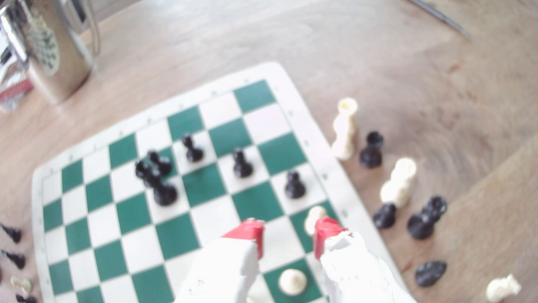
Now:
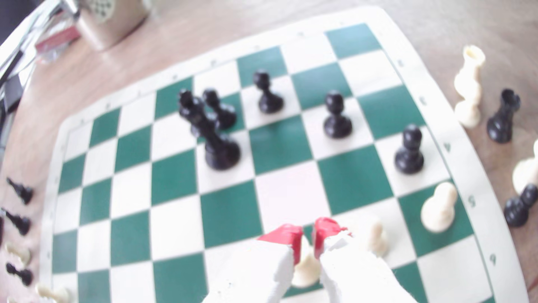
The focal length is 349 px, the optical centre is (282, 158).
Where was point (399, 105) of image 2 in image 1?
[288, 148]
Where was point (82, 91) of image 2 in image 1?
[45, 143]
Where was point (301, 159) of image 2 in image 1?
[220, 194]
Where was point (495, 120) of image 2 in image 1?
[364, 154]
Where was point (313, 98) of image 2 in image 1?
[224, 148]
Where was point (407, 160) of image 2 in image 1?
[292, 190]
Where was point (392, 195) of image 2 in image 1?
[284, 214]
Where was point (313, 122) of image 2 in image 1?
[226, 166]
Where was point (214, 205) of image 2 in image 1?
[166, 231]
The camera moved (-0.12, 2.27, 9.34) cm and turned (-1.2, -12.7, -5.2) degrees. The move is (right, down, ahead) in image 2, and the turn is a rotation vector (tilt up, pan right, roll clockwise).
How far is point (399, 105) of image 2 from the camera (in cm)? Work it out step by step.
In image 1: (288, 148)
Lens distortion: too large to triangulate
Estimated depth: about 21.4 cm
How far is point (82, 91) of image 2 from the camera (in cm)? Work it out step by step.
In image 1: (45, 143)
Lens distortion: too large to triangulate
Estimated depth: about 32.2 cm
